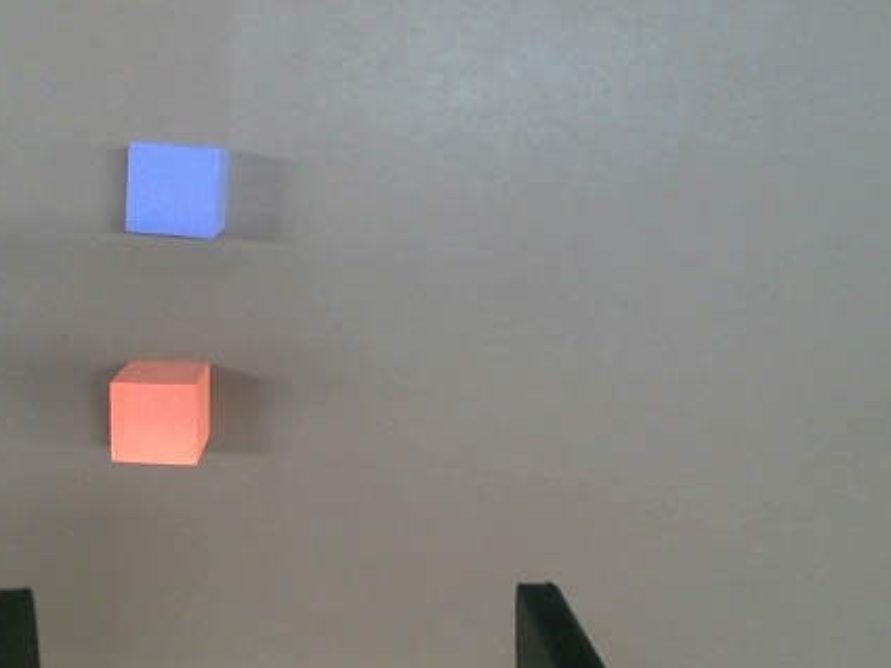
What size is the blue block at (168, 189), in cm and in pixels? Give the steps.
True size ≈ 6.7 cm
Endpoints: (127, 187), (225, 193)
Apparent size = sqrt((225 - 127)^2 + (193 - 187)^2) = 98 px
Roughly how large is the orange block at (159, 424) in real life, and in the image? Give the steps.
True size ≈ 7.5 cm
Endpoints: (159, 362), (159, 463)
Apparent size = 463 - 362 = 101 px
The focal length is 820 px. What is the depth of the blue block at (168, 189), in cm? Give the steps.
Depth = focal length * true size / apparent size = 820 * 6.7 / 98 = 56.1 cm
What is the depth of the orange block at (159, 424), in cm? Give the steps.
Depth = focal length * true size / apparent size = 820 * 7.5 / 101 = 60.9 cm
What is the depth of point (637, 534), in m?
0.659
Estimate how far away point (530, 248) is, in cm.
61.3
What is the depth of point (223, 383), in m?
0.638
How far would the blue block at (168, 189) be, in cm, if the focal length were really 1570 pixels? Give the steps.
Depth = focal length * true size / apparent size = 1570 * 6.7 / 98 = 107.3 cm
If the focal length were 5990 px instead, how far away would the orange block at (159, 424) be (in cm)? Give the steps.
Depth = focal length * true size / apparent size = 5990 * 7.5 / 101 = 444.8 cm
